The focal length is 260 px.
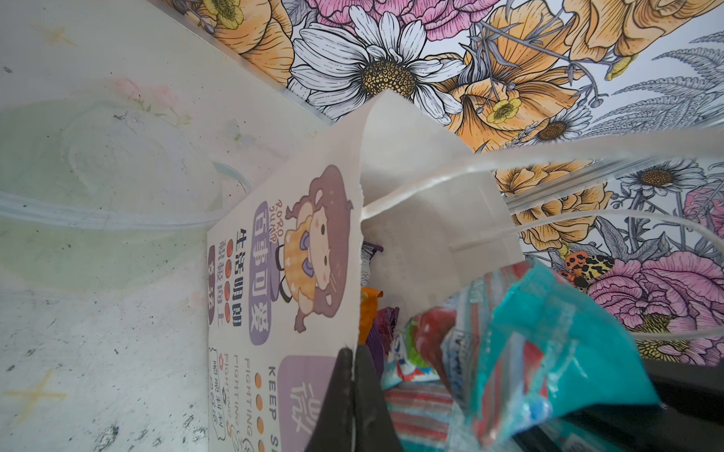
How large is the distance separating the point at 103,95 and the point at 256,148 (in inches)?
6.73

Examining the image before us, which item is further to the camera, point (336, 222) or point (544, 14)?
point (544, 14)

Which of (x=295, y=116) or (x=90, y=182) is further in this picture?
(x=295, y=116)

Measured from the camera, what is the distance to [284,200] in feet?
0.54

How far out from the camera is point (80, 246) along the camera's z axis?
23.1 cm

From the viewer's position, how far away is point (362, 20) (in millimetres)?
399

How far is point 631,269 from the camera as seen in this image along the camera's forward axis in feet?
2.00

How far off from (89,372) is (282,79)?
1.534ft

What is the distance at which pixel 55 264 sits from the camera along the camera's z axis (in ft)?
0.72

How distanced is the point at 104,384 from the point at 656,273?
36.19 inches

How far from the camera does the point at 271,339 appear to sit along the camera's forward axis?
0.525ft

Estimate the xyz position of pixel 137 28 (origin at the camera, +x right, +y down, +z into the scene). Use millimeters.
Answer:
(-291, -239, 321)

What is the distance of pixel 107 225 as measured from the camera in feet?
0.81

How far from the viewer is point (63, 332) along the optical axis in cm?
21.1

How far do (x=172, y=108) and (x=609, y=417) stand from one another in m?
0.45

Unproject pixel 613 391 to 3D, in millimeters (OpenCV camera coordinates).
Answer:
(87, 54, 96)

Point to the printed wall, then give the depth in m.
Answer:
(528, 52), 0.445 m
